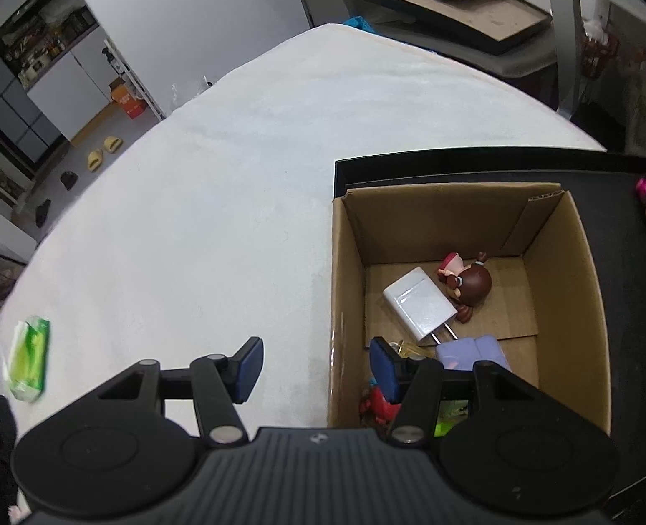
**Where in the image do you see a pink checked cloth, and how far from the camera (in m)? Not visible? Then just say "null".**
null

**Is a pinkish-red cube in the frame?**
No.

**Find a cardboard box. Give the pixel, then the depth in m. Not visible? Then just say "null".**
<571, 257>, 0.143m

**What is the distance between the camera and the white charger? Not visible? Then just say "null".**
Looks like 0.204m.

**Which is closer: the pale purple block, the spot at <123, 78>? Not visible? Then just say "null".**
The pale purple block, I think.

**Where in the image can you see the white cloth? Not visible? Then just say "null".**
<220, 179>

